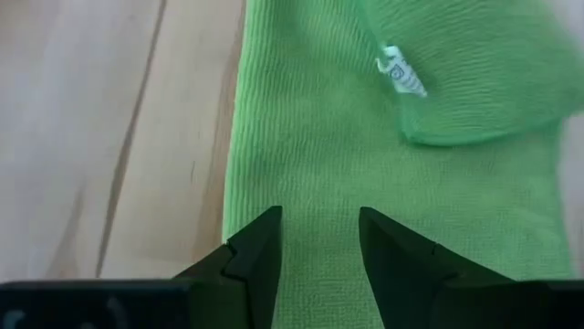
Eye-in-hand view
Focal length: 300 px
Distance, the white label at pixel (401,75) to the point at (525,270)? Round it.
Approximately 0.10 metres.
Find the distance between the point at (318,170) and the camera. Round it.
Maybe 0.12 metres.
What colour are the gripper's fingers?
The gripper's fingers are black.
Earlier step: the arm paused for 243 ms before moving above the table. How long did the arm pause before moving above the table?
243 ms
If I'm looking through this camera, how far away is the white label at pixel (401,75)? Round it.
I'd say 0.13 metres.
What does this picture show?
A green cloth with one corner folded over lies on a pale wooden surface, with two dark gripper fingers at the bottom edge.
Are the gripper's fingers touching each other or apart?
The gripper's fingers are apart.
